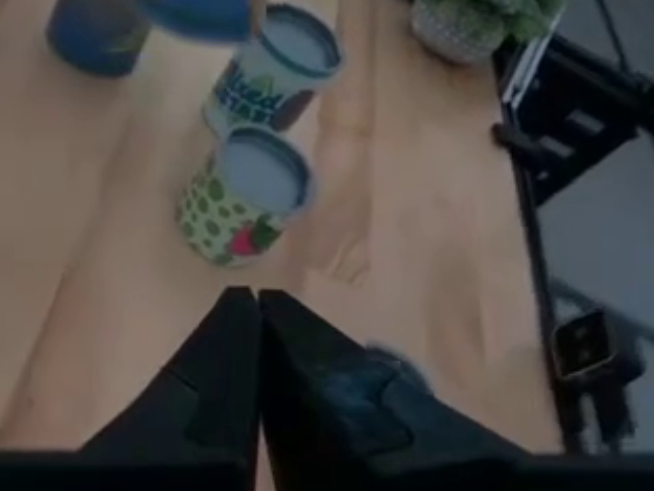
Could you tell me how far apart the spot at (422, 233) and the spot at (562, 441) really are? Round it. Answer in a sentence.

The distance is about 17 centimetres.

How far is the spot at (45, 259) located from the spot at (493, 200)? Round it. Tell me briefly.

Just about 40 centimetres.

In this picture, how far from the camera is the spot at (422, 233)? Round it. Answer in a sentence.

I'd estimate 53 centimetres.

